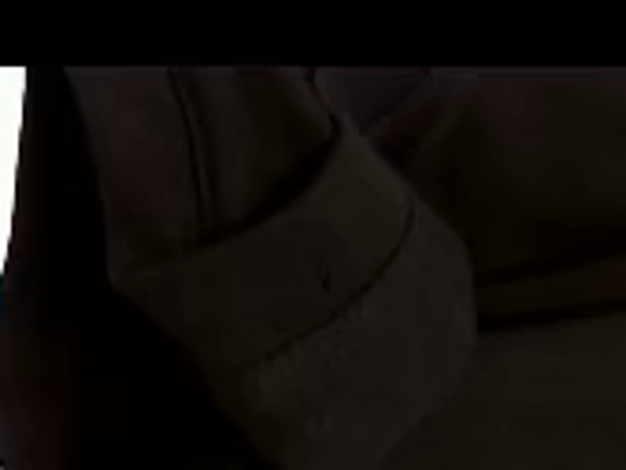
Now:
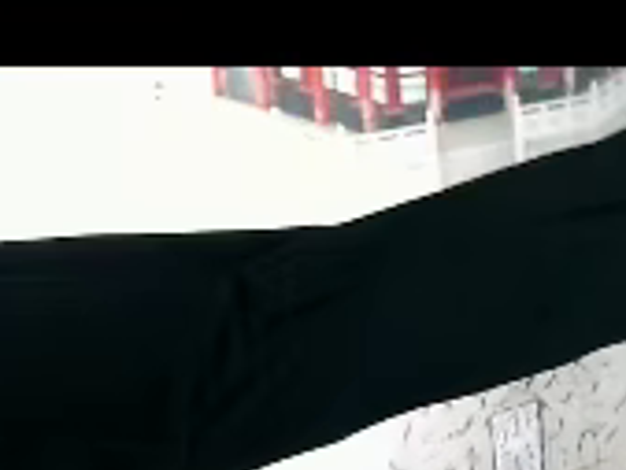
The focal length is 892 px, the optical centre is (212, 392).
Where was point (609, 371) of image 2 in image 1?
out of view
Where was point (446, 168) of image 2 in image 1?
out of view
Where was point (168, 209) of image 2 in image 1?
out of view
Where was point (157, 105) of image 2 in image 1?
out of view
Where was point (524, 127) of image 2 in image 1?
out of view
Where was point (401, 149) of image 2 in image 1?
out of view
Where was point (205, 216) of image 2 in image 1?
out of view
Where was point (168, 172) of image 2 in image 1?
out of view
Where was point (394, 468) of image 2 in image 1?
out of view
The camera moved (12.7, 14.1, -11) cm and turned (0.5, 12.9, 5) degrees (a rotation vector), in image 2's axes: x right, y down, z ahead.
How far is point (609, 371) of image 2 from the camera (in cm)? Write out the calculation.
Match in image 1: out of view, so can't triangulate
Depth ≈ 49.5 cm
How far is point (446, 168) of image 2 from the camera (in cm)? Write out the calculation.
Match in image 1: out of view, so can't triangulate
Depth ≈ 43.2 cm
